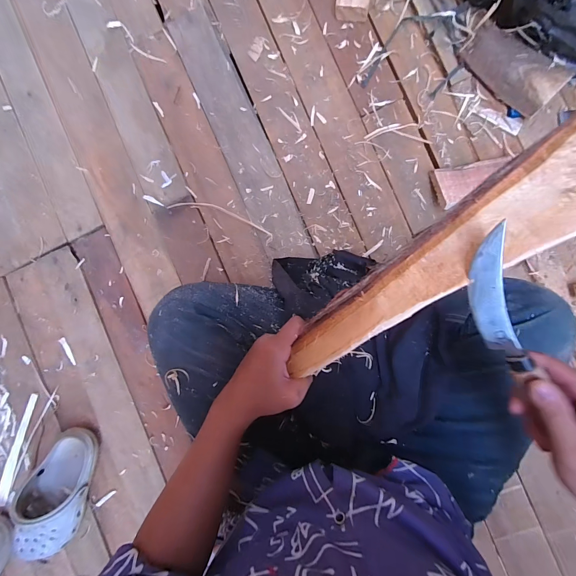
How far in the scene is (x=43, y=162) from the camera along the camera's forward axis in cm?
65.5

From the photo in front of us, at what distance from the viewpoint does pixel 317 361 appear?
1.060ft

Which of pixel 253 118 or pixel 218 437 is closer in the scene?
pixel 218 437

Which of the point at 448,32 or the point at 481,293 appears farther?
the point at 448,32

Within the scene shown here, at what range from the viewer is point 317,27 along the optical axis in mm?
592

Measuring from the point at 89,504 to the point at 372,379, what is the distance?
67.4 centimetres

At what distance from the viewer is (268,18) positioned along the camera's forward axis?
602mm

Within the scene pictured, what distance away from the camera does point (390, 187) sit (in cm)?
57.7

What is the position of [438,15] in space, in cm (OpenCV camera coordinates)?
(27.4, -49.5, 55.7)

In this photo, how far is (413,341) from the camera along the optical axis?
39.5 centimetres

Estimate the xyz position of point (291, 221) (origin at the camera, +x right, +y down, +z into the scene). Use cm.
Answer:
(0.8, -12.9, 59.1)

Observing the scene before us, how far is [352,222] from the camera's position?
586 mm

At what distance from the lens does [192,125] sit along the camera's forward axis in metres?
0.619

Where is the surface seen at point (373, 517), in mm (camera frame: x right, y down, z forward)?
(91, 244, 317)

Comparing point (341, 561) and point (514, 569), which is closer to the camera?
point (341, 561)

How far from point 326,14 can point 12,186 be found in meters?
0.747

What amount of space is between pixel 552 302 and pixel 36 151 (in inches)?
38.03

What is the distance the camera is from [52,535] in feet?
1.900

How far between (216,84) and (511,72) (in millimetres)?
538

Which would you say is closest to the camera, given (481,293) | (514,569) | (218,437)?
(481,293)

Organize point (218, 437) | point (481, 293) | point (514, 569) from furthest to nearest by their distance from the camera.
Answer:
point (514, 569), point (218, 437), point (481, 293)

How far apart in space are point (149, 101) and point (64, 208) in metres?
0.291

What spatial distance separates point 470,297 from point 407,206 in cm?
36.7
